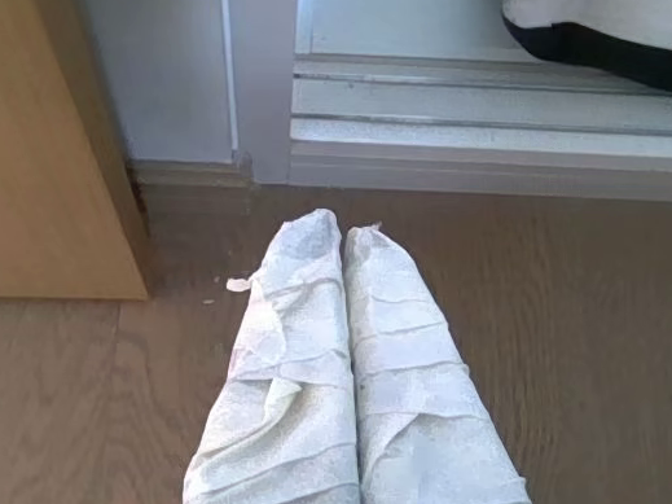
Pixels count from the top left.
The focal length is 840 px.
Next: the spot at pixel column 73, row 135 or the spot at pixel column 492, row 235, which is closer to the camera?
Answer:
The spot at pixel column 73, row 135 is in front.
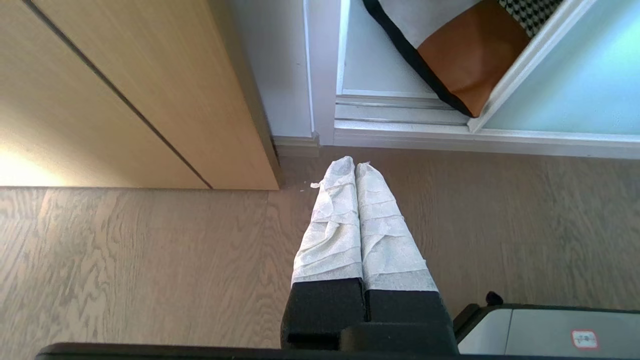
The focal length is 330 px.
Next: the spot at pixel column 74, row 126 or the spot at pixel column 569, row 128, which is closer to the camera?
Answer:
The spot at pixel column 74, row 126 is in front.
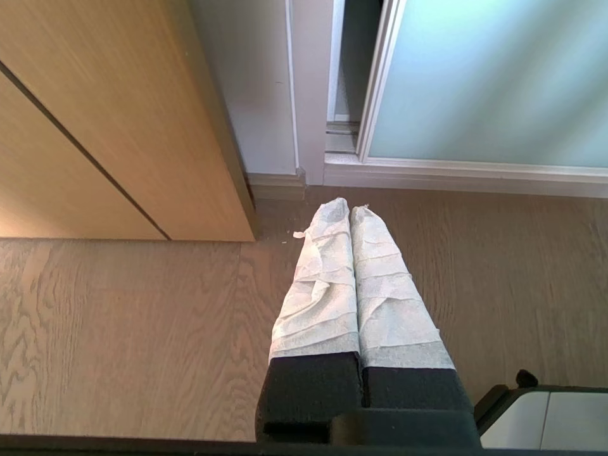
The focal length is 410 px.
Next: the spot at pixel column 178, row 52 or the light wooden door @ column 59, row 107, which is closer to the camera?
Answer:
The spot at pixel column 178, row 52 is in front.
